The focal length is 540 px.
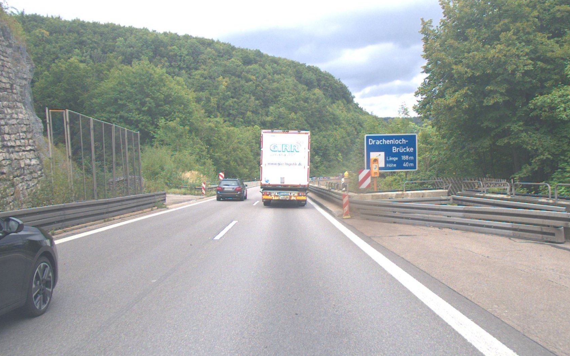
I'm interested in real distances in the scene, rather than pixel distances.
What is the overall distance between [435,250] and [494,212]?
146 inches

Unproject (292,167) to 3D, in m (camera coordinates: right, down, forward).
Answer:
(0.36, -0.51, 27.72)

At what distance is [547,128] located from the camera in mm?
21957

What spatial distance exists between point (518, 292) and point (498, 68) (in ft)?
60.8

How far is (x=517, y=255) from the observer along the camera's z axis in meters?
10.6

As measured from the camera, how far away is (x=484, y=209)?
14.8 m

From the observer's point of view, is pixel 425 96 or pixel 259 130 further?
pixel 259 130

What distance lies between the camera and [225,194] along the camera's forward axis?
3542 cm

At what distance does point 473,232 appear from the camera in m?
14.8

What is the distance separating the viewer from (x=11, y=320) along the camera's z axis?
5.71 m

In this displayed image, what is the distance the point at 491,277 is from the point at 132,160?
20568 mm

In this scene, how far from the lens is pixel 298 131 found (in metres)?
27.6

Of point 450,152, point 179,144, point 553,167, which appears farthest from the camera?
point 179,144

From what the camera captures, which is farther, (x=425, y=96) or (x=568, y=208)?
(x=425, y=96)

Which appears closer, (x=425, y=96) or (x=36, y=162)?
(x=36, y=162)

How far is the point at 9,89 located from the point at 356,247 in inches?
465

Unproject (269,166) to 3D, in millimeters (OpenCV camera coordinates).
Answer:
(-792, -573, 27555)

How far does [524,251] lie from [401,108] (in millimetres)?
31037

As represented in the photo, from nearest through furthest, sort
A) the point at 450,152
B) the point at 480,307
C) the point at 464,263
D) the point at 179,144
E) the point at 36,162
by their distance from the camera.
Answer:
the point at 480,307, the point at 464,263, the point at 36,162, the point at 450,152, the point at 179,144

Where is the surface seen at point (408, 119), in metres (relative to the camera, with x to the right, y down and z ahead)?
(9.36, -4.22, 40.94)

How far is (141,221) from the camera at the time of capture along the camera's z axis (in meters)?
18.3

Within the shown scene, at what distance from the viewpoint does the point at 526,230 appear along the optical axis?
13277 millimetres

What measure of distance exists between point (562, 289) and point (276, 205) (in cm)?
2385
